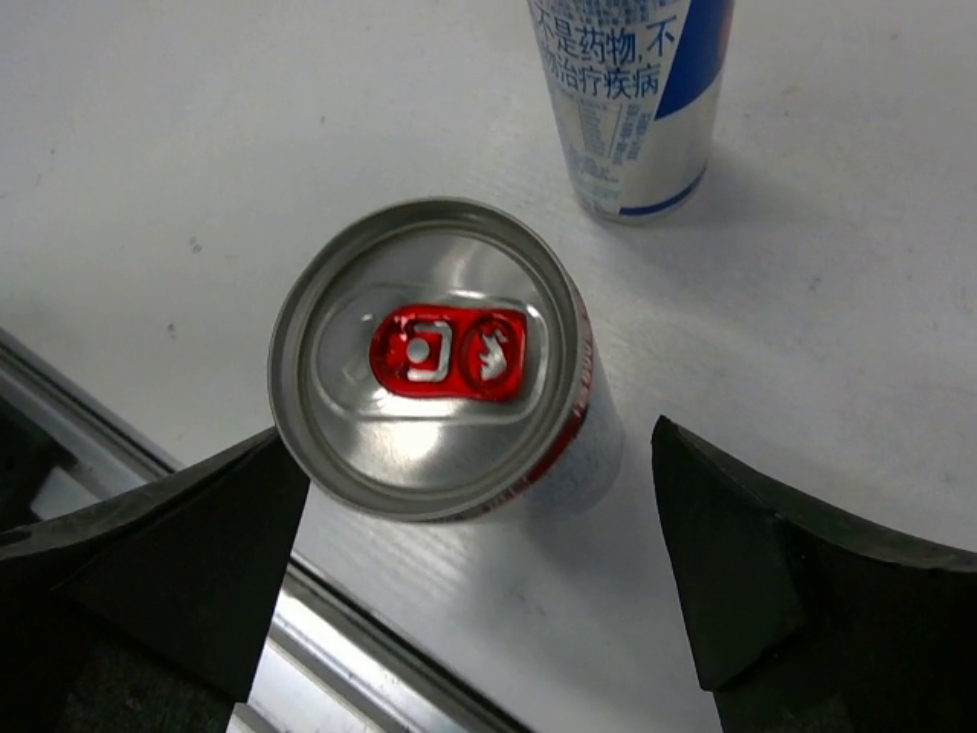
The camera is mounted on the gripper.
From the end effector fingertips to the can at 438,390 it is 6 centimeters.
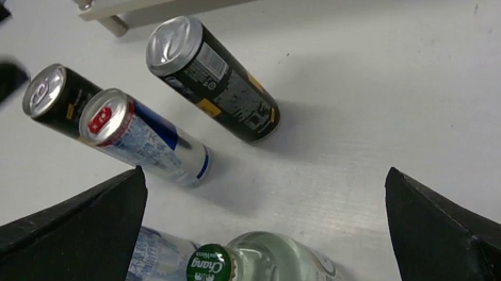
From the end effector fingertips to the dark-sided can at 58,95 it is 29 centimeters.
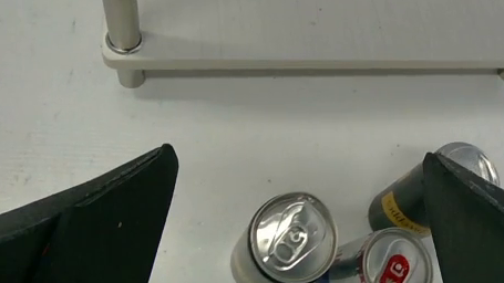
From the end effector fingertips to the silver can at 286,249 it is 12 centimeters.
